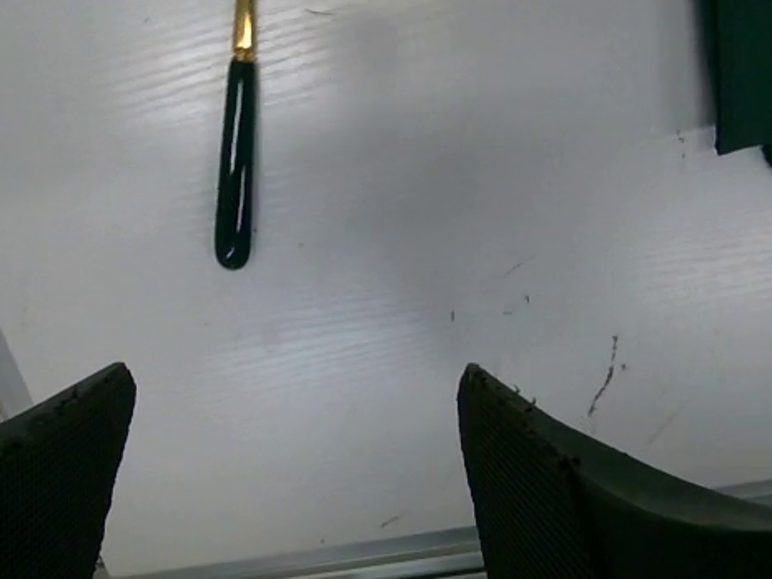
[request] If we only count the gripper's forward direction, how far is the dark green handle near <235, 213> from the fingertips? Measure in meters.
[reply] 0.114
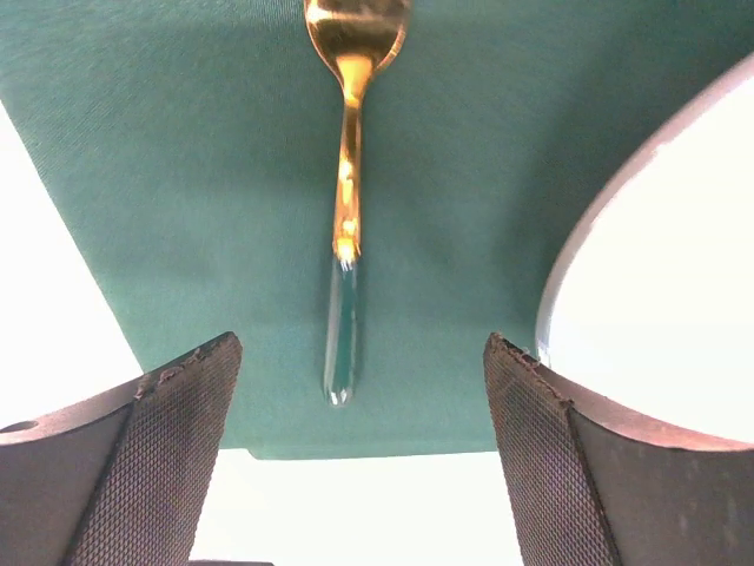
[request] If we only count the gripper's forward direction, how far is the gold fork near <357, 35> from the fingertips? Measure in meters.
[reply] 0.035
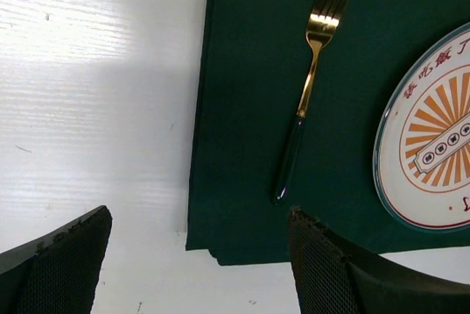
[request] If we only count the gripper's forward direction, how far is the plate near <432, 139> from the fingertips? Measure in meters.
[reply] 0.146
